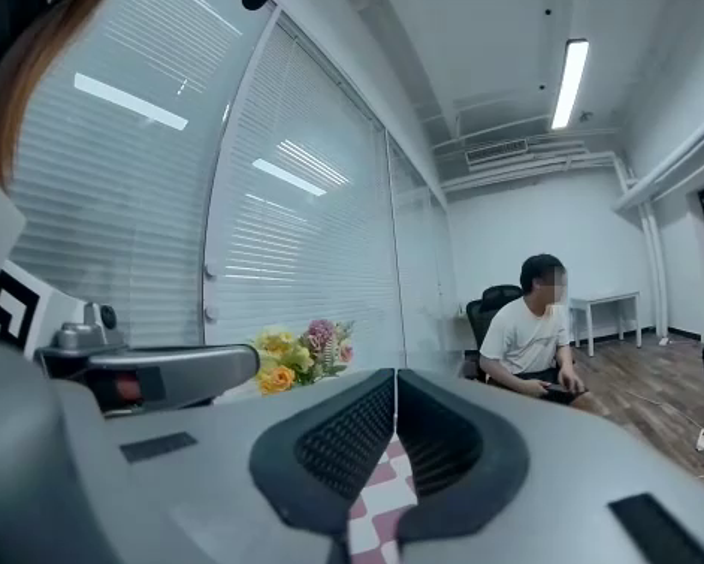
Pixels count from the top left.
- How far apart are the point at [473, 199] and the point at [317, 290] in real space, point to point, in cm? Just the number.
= 338.1
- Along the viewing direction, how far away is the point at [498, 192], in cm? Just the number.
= 290.2
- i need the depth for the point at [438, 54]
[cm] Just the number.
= 148.0
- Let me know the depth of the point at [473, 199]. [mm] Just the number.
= 3144
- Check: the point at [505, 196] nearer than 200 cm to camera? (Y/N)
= N
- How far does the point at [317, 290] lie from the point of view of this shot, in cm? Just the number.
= 82.7
